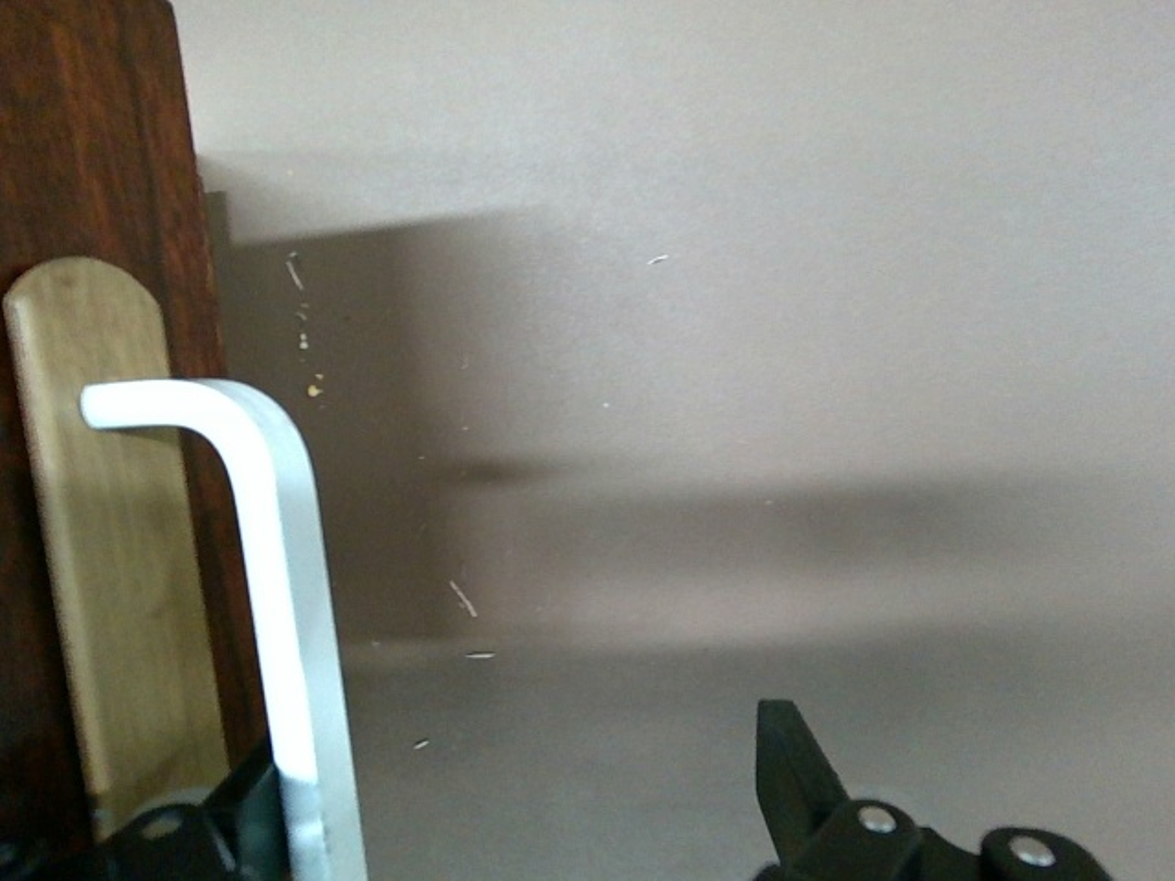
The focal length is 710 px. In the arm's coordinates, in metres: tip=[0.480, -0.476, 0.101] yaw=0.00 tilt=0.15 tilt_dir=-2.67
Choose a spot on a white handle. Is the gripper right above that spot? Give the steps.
White handle: pixel (259, 445)
Where the gripper would land: (603, 567)
Gap right in the picture ~ -0.034 m
Gap up in the picture ~ 0.071 m
Picture right, in the arm's axes = (cos(yaw), sin(yaw)) = (cos(0.00), sin(0.00)) = (1.000, 0.000)
Picture up, in the arm's axes = (-sin(yaw), cos(yaw)) = (0.000, 1.000)
Move = gap right * picture right + gap up * picture up = -0.034 * (1.000, 0.000) + 0.071 * (0.000, 1.000) = (-0.034, 0.071) m
New position = tip + move = (0.480, -0.476) + (-0.034, 0.071) = (0.446, -0.405) m
Distance to move = sqrt((-0.034)**2 + 0.071**2) = 0.079 m
Lined up (within 0.02 m)? 0.079 >= 0.02, so no
